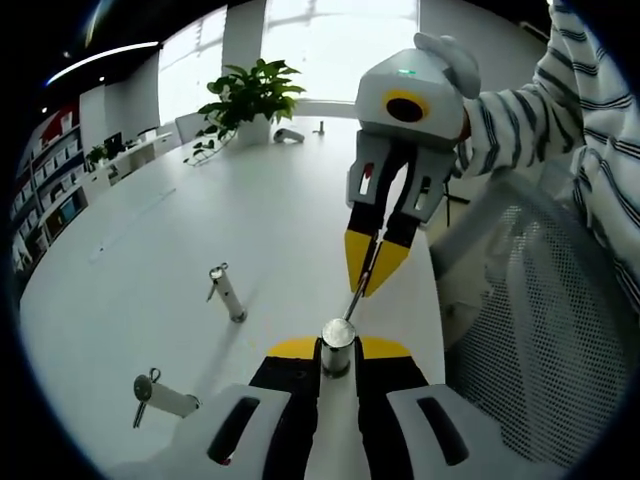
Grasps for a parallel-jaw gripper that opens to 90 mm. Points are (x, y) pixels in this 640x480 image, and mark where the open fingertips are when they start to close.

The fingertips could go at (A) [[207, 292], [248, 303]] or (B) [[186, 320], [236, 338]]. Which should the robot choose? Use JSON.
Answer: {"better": "A", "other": "misses"}

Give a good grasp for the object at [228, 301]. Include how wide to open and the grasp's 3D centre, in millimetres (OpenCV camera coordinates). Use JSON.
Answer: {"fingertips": [[212, 331], [241, 268]], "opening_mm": 71, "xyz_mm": [-92, 46, 162]}

